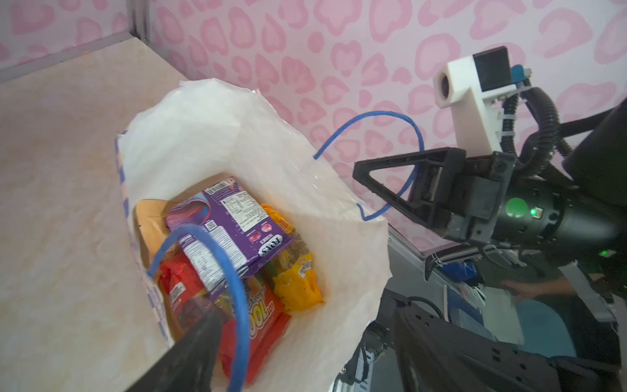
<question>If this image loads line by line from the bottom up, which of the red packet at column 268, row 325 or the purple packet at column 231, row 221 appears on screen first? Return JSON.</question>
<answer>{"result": "the red packet"}</answer>
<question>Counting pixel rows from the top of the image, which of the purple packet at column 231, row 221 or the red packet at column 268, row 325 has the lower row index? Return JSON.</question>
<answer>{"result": "the purple packet"}</answer>
